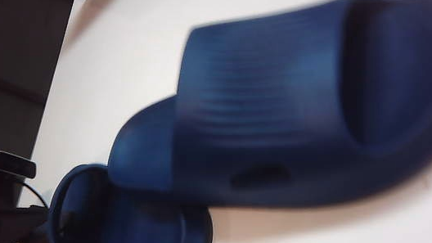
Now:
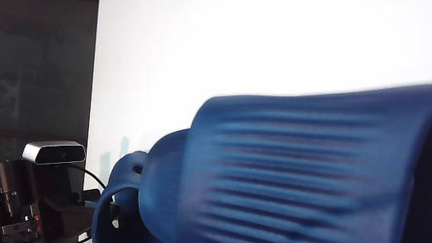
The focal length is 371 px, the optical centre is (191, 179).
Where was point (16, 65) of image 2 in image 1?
out of view
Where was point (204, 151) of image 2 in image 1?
[200, 50]
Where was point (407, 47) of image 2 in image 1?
hidden
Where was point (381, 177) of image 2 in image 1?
[324, 39]
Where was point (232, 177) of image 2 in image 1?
[222, 63]
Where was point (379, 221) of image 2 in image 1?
[325, 60]
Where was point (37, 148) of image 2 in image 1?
out of view
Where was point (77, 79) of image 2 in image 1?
out of view
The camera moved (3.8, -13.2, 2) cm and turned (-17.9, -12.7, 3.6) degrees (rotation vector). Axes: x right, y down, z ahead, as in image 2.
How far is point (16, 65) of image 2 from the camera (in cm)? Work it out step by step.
In image 1: out of view, so can't triangulate
Estimated depth ~ 273.3 cm
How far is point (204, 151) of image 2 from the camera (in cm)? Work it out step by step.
In image 1: (200, 50)
Lens distortion: small
With the camera's turn undone = (200, 50) rotated by (17.9, 12.7, -3.6) degrees = (280, -112)
Disparity in y = -112 - 151 = -263 px
Pixels from centre = -112 - 179 = -291 px
Depth = (focal length * move down - pixels from centre * move ahead) / disparity = (371 * (-13.2) - (-291) * 2) / (-263) = (-4897.2 - (-582)) / (-263) = -4315.2 / (-263) = 16.4 cm
